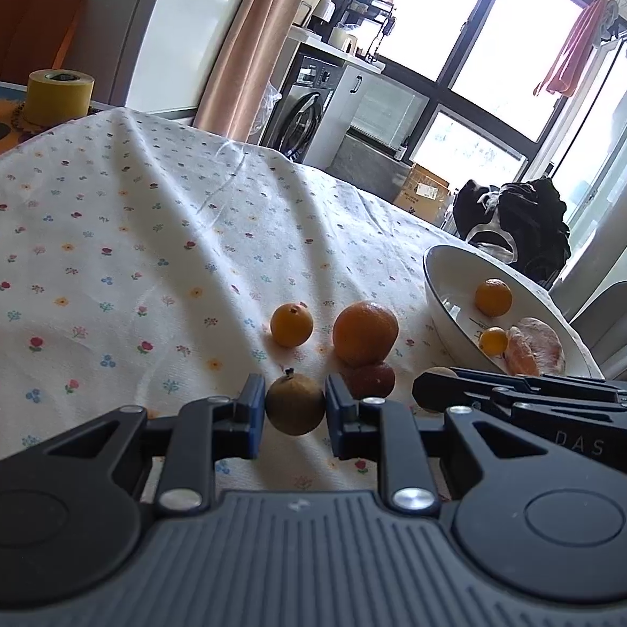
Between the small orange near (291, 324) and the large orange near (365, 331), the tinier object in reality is the small orange.
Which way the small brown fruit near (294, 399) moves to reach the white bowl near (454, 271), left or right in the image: right.
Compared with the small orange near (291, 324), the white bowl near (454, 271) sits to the right in the photo.
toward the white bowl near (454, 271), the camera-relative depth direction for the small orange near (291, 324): farther
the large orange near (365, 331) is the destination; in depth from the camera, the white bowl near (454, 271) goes closer
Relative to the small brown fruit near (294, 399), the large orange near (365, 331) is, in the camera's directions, 3.9cm to the right, 1.2cm up and 9.5cm forward.
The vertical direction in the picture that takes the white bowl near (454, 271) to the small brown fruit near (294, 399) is down.
